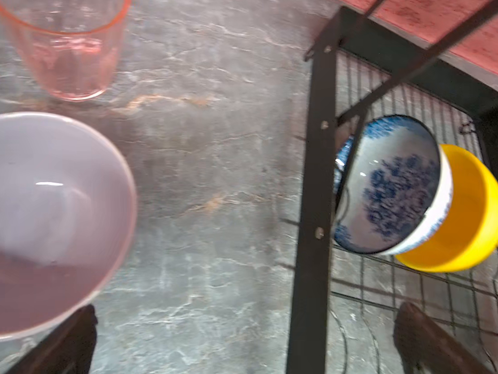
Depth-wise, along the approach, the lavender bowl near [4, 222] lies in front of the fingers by 108 millimetres.
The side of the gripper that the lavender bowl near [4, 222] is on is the left.
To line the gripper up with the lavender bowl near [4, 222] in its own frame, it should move 166 millimetres left and 50 millimetres down.
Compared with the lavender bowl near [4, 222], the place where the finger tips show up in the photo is lower.
